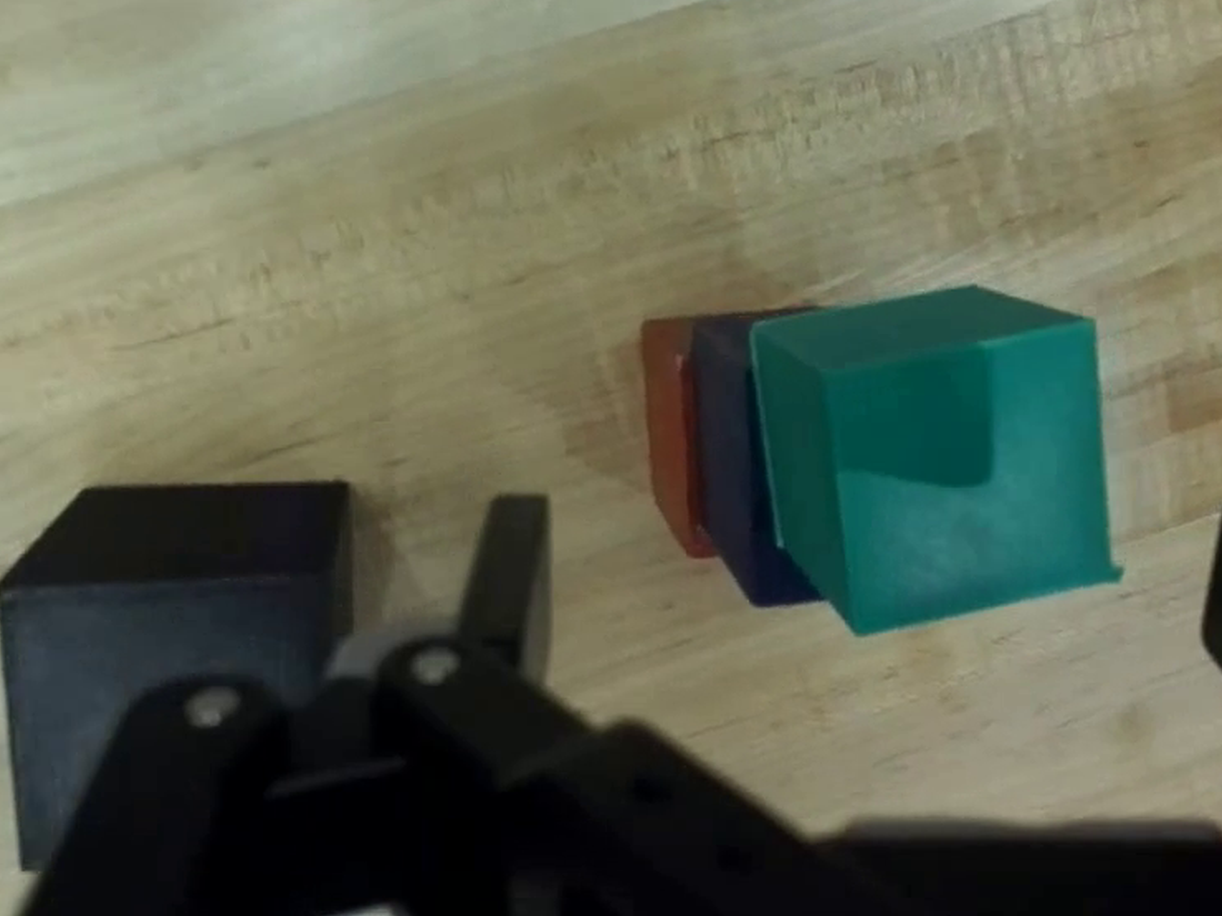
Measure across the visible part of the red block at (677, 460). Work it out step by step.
Physical span ≈ 5.8 cm
Endpoints: (666, 320), (685, 551)
Span in pixels = √((685 - 666)² + (551 - 320)²) = 232 px
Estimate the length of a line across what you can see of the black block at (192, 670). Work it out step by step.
Physical span ≈ 6.3 cm
Endpoints: (6, 682), (326, 662)
Span in pixels = √((326 - 6)² + (682 - 662)²) = 321 px
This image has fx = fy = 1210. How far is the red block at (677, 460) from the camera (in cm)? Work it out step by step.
Depth = focal length · physical span / span in pixels = 1210 · 5.8 / 232 = 30.2 cm
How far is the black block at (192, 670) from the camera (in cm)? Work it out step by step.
Depth = focal length · physical span / span in pixels = 1210 · 6.3 / 321 = 23.7 cm
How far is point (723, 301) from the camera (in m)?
0.326
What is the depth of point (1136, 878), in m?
0.090
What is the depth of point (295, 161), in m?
0.301
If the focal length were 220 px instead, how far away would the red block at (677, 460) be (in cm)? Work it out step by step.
Depth = focal length · physical span / span in pixels = 220 · 5.8 / 232 = 5.5 cm
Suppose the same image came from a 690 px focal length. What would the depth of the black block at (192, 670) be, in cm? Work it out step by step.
Depth = focal length · physical span / span in pixels = 690 · 6.3 / 321 = 13.5 cm
